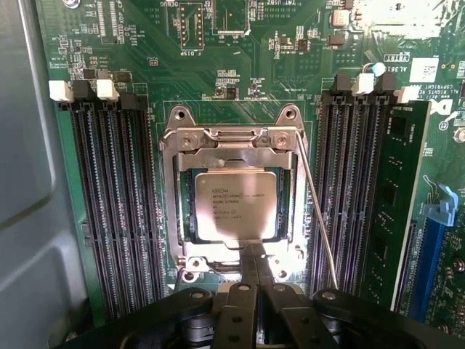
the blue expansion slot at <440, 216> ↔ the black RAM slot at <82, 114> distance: 19.5 cm
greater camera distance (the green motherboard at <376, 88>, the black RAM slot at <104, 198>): the black RAM slot
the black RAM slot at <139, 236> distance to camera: 16.3 cm
